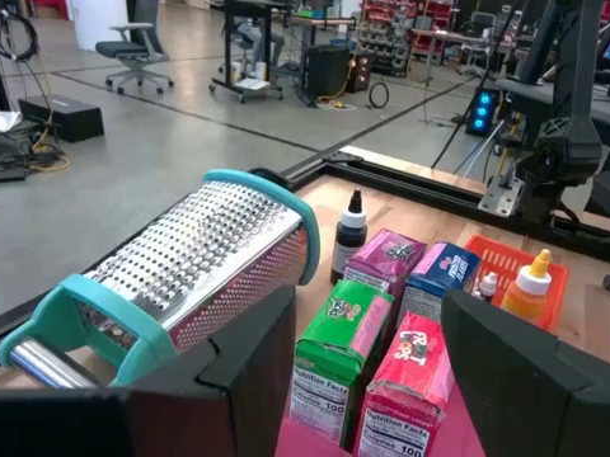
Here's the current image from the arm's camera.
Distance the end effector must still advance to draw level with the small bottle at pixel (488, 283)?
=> 12.1in
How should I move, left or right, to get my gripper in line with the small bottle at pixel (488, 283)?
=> Right
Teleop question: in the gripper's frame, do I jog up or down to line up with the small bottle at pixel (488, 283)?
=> Down
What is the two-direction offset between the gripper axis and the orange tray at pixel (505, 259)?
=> 7.7in to the right, 5.7in down
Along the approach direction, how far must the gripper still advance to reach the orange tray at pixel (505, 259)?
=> 14.1in
